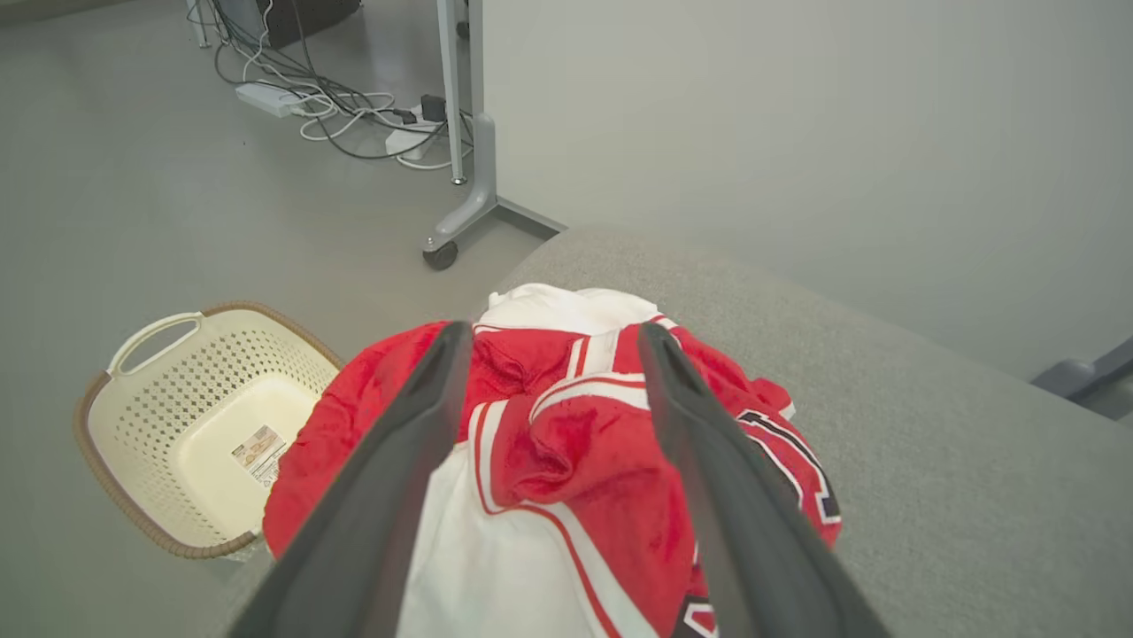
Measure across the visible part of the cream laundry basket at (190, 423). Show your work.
Real span ≈ 26.9 cm
Endpoints: (139, 528), (250, 303)
Span in the image = √((250 - 139)² + (528 - 303)²) = 251 px
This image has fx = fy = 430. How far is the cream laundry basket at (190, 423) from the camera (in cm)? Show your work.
Distance from the camera = focal length · real span / span in the image = 430 · 26.9 / 251 = 46.1 cm
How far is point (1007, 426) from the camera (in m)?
0.30
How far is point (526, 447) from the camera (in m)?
0.17
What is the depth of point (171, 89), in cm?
121.6
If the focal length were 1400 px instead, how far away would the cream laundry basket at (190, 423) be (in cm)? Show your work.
Distance from the camera = focal length · real span / span in the image = 1400 · 26.9 / 251 = 150.0 cm
